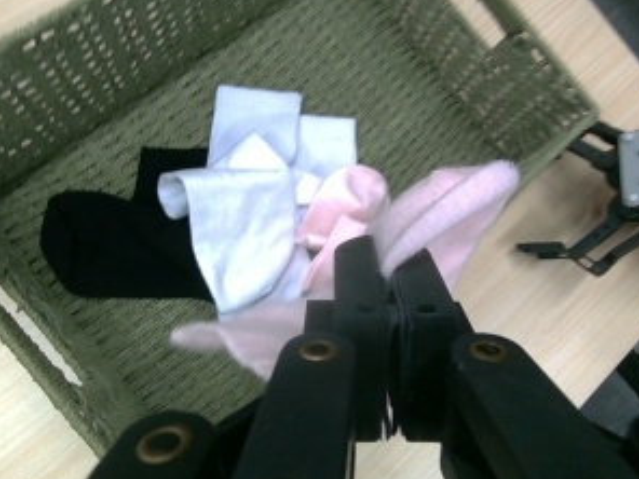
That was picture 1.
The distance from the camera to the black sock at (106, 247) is 0.349 meters.
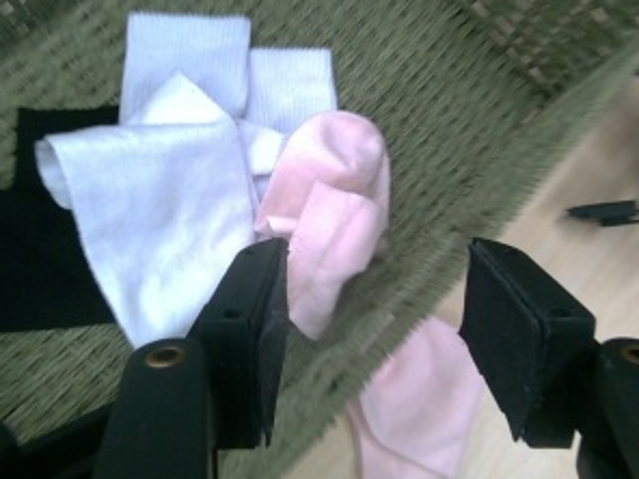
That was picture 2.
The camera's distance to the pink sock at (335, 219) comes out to 0.213 meters.
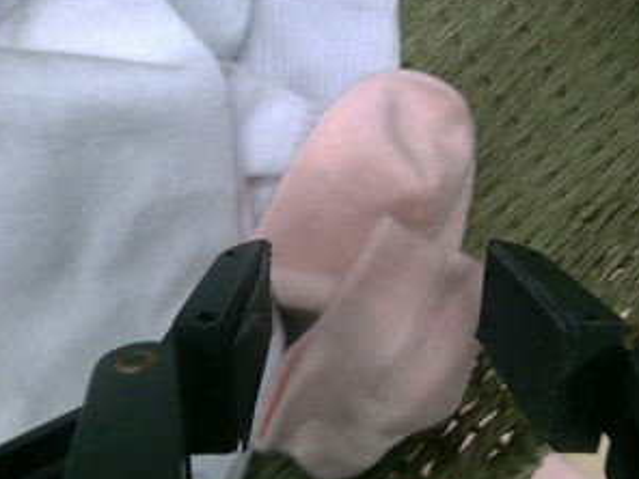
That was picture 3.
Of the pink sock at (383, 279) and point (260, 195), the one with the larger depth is point (260, 195).
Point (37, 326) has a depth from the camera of 0.098 meters.
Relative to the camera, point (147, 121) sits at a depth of 0.103 meters.
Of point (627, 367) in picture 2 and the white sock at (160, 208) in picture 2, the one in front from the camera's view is point (627, 367) in picture 2.
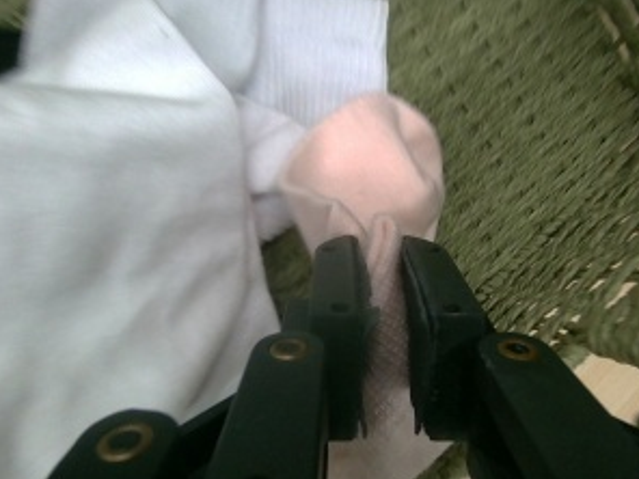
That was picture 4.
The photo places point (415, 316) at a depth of 0.087 meters.
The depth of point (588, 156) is 0.217 meters.
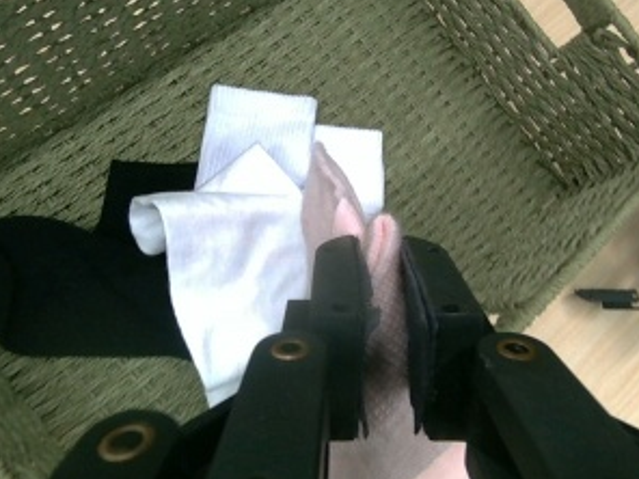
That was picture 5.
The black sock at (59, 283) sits 0.265 meters from the camera.
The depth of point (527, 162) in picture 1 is 0.342 meters.
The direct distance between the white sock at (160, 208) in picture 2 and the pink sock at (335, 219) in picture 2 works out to 0.080 meters.
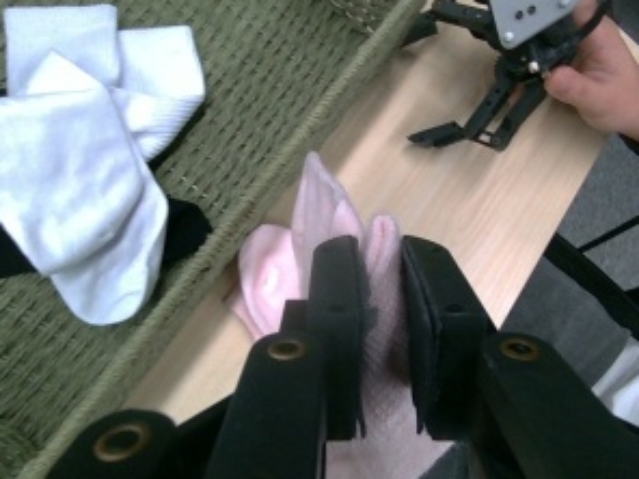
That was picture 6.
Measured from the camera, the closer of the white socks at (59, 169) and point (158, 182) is the white socks at (59, 169).
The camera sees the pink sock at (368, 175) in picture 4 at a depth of 0.139 meters.
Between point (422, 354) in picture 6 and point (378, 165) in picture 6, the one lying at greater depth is point (378, 165) in picture 6.
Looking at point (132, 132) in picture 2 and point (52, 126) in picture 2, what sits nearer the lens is point (132, 132) in picture 2.
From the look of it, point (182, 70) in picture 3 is 0.106 meters from the camera.
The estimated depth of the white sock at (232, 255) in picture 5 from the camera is 0.246 meters.
